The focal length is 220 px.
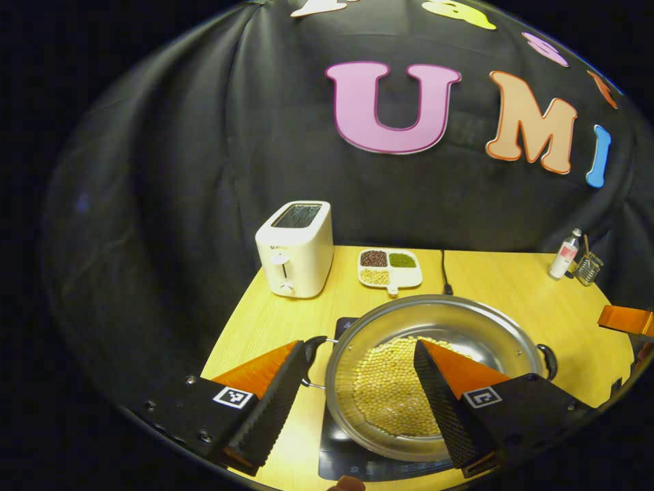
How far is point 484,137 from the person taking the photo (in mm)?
357

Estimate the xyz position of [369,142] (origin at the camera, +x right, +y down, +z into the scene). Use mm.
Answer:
(91, -277, 453)

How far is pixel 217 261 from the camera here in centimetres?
60.7

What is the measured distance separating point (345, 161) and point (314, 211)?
0.524 ft

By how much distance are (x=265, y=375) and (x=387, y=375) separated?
0.207m

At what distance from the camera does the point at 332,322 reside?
400 mm

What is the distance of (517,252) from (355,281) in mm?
579

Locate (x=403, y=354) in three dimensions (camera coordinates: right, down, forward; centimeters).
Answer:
(9.9, 17.2, 25.0)

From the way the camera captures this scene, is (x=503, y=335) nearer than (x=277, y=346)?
Yes

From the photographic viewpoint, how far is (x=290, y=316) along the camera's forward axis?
0.422 m

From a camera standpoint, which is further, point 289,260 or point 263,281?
point 263,281

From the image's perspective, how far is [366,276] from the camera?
1.627 feet

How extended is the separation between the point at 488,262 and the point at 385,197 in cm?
37.8

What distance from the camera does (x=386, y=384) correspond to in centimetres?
21.3

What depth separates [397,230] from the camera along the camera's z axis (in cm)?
58.2

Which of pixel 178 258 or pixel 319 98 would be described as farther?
pixel 178 258

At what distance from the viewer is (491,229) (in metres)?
0.501

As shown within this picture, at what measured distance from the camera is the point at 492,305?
0.375 meters

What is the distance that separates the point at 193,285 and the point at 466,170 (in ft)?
2.714

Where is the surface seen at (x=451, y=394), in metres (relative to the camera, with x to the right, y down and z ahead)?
(0.051, 0.075, 0.062)

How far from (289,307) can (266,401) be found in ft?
1.268

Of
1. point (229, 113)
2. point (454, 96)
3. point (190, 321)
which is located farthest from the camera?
point (190, 321)

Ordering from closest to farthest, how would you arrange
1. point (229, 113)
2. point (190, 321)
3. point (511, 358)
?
point (511, 358)
point (229, 113)
point (190, 321)
